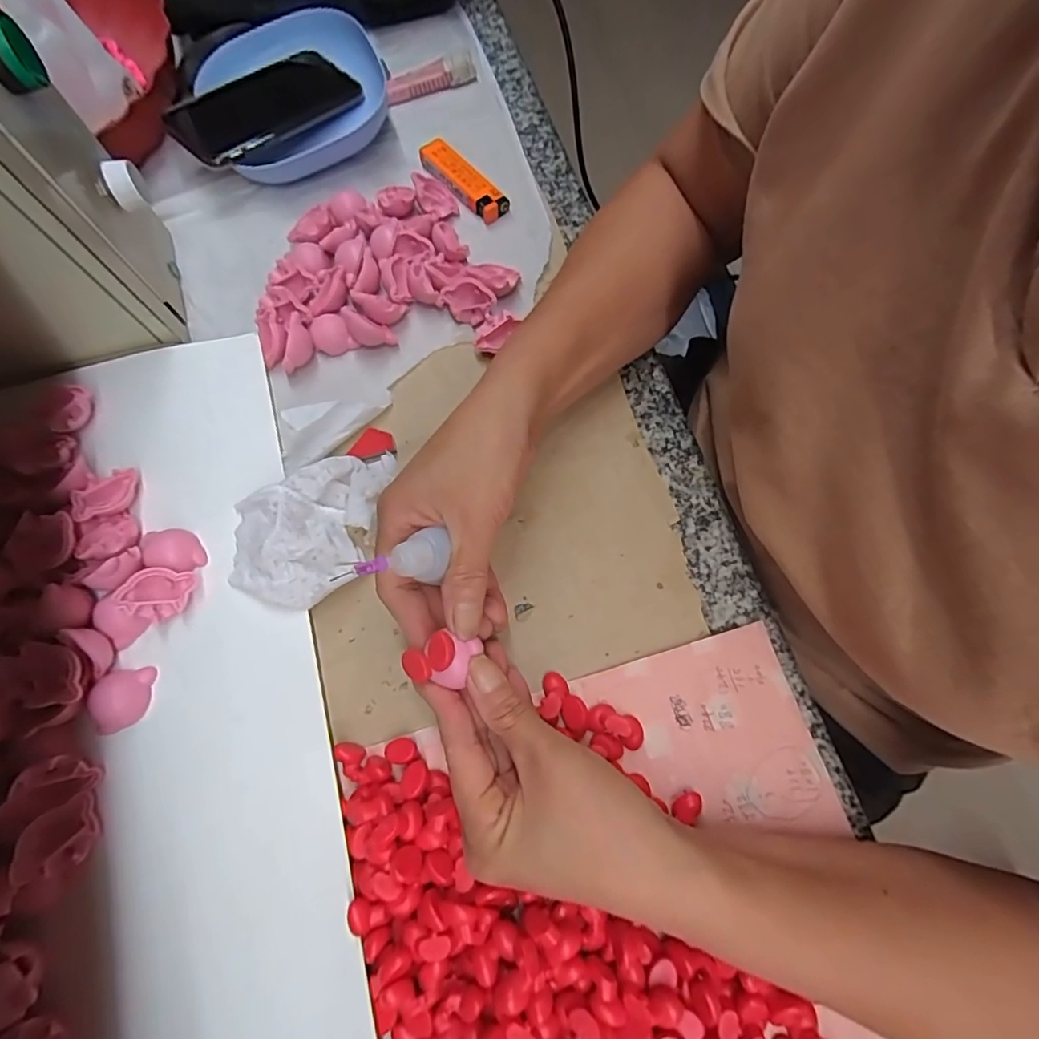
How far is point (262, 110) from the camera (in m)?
0.40
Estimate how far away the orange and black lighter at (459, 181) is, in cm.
39.8
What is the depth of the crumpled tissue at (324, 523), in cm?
31.1
